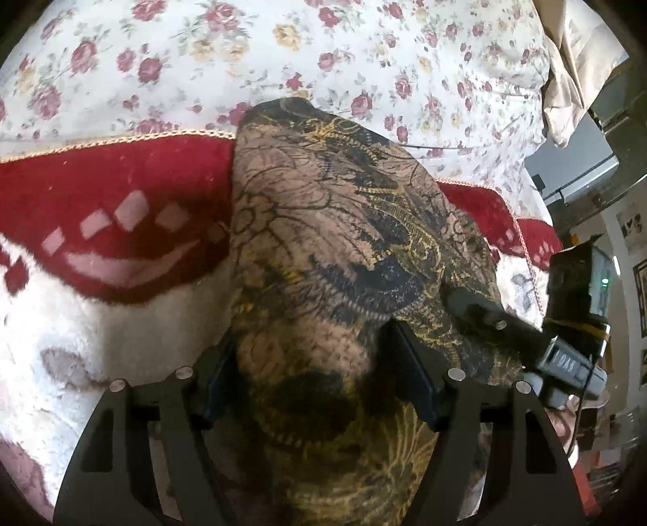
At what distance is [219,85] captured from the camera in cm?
14.5

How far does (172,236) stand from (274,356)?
0.088m

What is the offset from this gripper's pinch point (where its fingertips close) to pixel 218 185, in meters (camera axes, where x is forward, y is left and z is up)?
(0.020, 0.068, 0.088)

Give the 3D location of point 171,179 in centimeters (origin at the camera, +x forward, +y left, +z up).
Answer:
(13.6, 9.8, 5.7)

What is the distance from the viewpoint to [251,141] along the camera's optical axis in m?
0.141

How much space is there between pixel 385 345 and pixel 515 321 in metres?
0.091

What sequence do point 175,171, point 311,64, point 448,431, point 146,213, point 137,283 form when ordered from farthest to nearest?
point 311,64 > point 175,171 > point 146,213 > point 137,283 > point 448,431

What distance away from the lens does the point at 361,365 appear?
3.47 inches

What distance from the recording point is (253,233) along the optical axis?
10.3 cm

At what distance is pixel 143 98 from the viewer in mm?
120

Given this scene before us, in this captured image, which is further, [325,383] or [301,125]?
[301,125]

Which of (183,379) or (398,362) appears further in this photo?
(398,362)

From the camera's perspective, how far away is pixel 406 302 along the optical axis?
0.368ft

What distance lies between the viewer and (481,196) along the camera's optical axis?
355 mm

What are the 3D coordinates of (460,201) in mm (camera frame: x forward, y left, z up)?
(342, -223, 102)

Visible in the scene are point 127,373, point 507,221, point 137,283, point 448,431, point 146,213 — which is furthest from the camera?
point 507,221

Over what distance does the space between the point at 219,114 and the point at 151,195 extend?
0.092 metres

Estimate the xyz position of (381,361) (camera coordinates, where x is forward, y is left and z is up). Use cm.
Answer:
(9.4, -2.5, -3.9)

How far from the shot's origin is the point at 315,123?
0.165 metres

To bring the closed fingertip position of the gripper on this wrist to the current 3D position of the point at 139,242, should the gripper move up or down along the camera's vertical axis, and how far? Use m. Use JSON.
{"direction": "up", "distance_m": 0.047}

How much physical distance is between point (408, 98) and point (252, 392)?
0.302 metres

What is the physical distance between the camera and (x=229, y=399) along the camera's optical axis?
3.24 inches

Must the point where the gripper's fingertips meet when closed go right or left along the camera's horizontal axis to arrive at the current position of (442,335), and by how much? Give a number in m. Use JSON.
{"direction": "right", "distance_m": 0.063}

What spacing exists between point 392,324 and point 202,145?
0.180m

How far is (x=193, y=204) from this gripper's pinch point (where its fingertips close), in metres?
0.105

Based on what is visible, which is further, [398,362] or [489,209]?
[489,209]

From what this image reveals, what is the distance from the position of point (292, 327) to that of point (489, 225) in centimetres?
40.4
